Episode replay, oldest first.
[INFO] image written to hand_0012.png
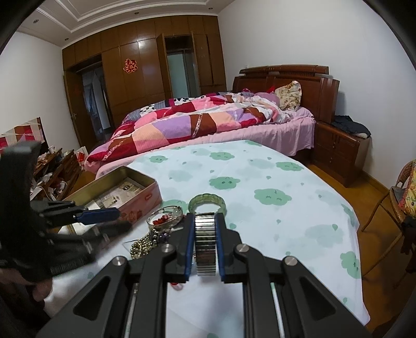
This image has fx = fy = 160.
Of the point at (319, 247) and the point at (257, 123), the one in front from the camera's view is the point at (319, 247).
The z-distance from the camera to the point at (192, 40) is 2.317 m.
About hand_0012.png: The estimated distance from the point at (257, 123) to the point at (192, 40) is 2.678 m.
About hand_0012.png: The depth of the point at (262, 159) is 0.388 m.
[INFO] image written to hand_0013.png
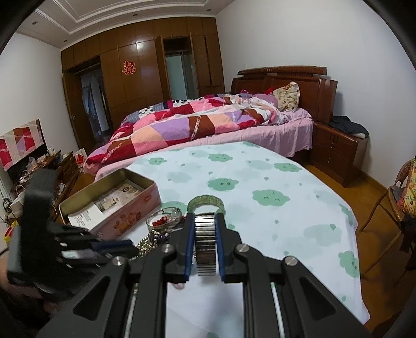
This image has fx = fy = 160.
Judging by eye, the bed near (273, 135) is 1.124 m from the camera.
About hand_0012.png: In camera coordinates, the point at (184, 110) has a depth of 1.224 m.
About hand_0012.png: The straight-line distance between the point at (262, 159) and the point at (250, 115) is 0.946 m.
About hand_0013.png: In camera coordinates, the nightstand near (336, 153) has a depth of 1.045 m.
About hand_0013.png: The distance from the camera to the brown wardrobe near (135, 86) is 2.644 m.
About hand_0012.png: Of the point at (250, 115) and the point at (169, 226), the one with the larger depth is the point at (250, 115).
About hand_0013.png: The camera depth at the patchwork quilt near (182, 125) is 1.019 m.
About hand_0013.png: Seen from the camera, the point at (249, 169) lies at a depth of 0.366 m.
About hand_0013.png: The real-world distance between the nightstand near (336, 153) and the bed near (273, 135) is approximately 0.654 m.
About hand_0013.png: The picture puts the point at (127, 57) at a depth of 2.250 m.
